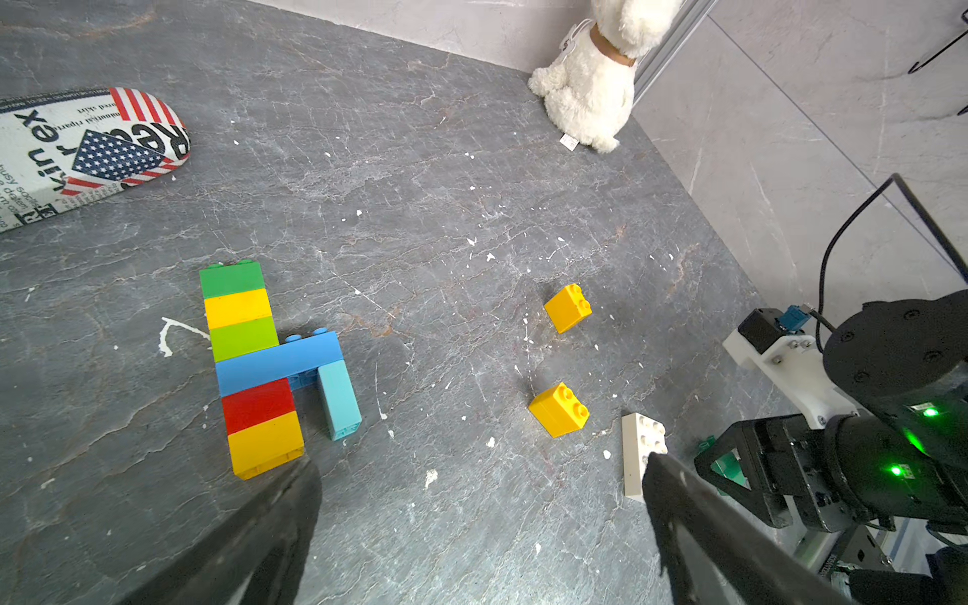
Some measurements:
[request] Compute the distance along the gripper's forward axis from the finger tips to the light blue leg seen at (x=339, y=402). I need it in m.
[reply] Approximately 0.089 m.
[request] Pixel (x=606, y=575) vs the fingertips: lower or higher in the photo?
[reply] Lower.
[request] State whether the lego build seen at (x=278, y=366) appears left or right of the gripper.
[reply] Left.
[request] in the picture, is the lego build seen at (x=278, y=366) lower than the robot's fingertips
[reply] No.
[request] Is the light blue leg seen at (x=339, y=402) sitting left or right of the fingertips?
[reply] Left.
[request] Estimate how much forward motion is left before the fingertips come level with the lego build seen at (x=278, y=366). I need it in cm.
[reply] Approximately 9.4 cm.
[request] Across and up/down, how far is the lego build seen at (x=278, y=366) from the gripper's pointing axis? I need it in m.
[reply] 0.119 m to the left and 0.038 m down.
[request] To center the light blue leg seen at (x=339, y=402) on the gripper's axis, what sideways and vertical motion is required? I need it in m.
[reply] 0.086 m to the left and 0.059 m down.
